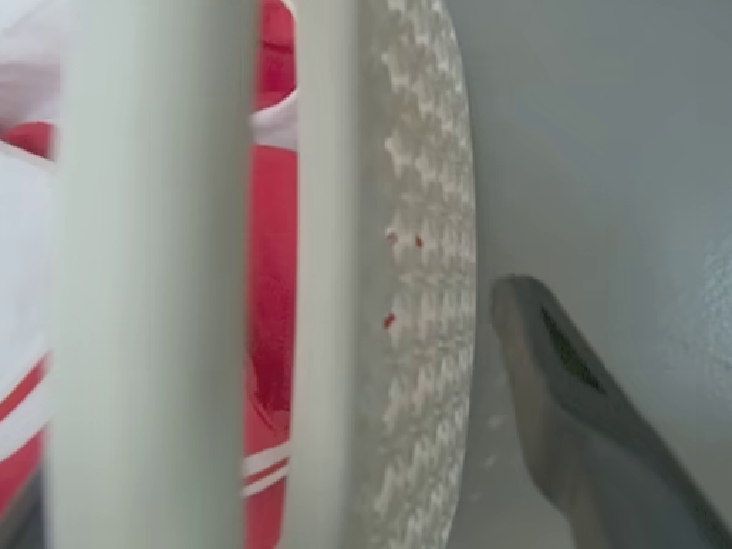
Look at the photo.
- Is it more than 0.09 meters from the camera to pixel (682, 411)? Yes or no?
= Yes.
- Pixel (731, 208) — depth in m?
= 0.183
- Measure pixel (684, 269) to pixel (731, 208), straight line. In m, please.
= 0.019
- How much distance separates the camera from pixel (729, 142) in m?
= 0.183
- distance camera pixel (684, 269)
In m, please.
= 0.187
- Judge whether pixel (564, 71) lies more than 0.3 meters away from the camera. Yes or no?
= No.
